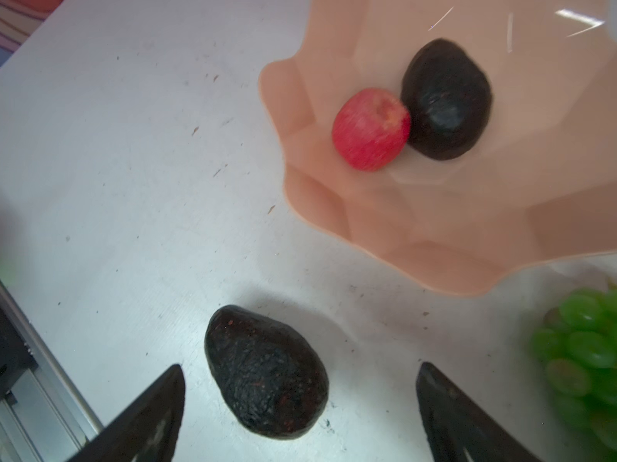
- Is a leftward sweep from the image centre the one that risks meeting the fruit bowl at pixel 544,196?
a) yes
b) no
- b) no
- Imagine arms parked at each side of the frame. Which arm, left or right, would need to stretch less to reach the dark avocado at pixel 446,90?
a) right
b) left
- a) right
